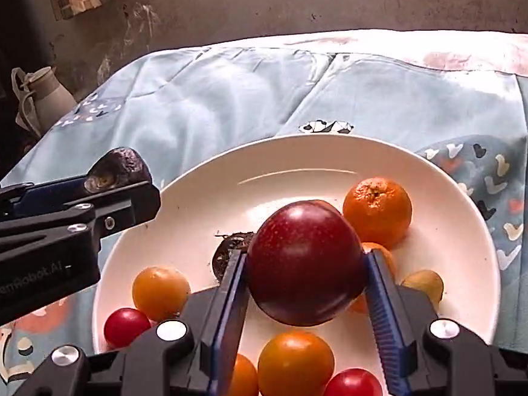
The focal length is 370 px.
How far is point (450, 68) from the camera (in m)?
0.41
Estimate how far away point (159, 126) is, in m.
0.42
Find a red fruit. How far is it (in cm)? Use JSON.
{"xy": [306, 271], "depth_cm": 10.3}
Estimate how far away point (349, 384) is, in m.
0.15
